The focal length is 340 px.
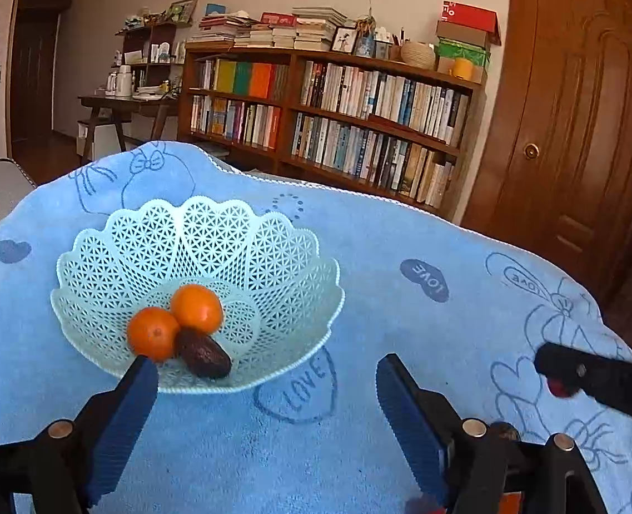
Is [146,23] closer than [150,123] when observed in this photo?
Yes

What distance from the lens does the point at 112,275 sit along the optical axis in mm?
254

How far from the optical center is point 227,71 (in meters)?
1.696

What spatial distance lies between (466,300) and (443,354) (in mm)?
116

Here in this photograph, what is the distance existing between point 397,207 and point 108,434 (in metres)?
0.507

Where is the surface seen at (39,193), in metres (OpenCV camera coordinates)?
(-0.289, -0.073, 0.271)

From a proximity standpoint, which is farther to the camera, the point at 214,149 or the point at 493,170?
the point at 214,149

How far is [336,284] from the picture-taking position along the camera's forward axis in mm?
257

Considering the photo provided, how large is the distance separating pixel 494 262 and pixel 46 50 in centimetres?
581.9

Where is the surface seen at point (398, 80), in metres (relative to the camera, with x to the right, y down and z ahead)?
(0.356, -0.706, 1.231)

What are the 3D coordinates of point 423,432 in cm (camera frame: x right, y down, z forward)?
(2.9, 4.4, 7.6)

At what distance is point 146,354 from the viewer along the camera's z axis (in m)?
0.202

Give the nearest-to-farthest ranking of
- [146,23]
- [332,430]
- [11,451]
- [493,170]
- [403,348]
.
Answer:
[11,451] < [332,430] < [403,348] < [493,170] < [146,23]

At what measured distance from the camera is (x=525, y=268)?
1.599ft

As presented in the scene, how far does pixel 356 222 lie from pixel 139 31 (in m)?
2.727

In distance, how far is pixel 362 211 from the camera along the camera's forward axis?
494mm

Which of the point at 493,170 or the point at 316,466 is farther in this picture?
the point at 493,170

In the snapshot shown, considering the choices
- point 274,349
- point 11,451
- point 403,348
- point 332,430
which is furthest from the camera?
point 403,348

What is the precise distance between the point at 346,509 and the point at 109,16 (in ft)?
13.313

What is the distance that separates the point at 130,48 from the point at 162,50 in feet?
1.796

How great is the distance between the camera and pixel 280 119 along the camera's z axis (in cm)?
152.8

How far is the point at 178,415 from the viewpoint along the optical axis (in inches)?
7.29

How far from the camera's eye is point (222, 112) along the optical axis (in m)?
1.770
